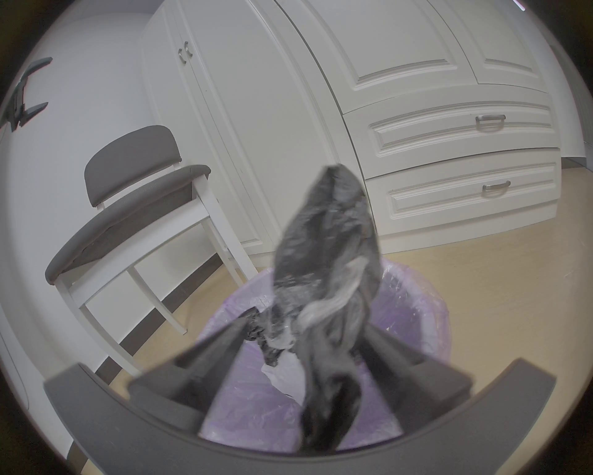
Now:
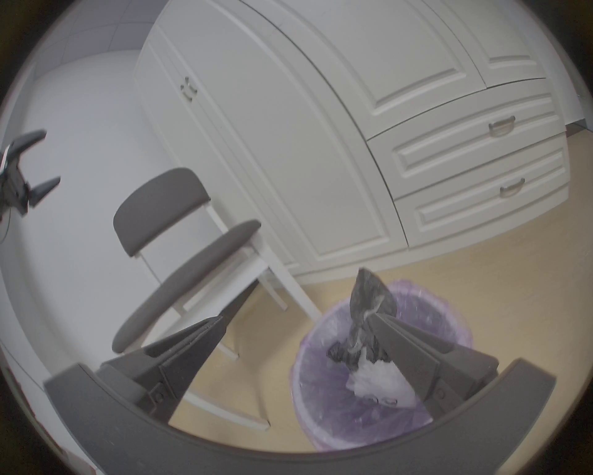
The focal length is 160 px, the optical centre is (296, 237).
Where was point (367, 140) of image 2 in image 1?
[344, 114]
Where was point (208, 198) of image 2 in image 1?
[180, 159]
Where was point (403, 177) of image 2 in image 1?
[377, 155]
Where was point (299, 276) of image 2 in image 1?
[260, 255]
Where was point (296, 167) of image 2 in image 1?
[269, 135]
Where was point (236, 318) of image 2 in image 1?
[194, 294]
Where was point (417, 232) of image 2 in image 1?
[388, 219]
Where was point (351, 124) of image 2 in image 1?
[330, 96]
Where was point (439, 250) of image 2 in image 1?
[409, 244]
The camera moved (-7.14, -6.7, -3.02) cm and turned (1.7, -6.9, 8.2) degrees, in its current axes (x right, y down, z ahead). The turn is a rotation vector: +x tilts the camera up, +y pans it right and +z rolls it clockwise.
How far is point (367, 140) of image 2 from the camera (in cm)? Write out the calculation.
Match in image 1: (344, 114)
Lens distortion: too large to triangulate
Depth by eye: about 36.3 cm
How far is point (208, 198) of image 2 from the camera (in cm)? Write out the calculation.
Match in image 1: (180, 159)
Lens distortion: too large to triangulate
Depth by eye: about 57.3 cm
